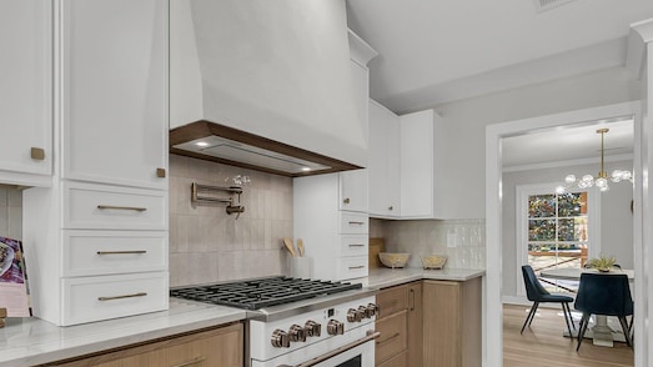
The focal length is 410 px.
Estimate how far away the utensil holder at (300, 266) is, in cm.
260.5
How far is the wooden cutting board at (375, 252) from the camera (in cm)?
368.0
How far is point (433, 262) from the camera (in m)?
3.510
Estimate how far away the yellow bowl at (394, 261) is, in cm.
360.5
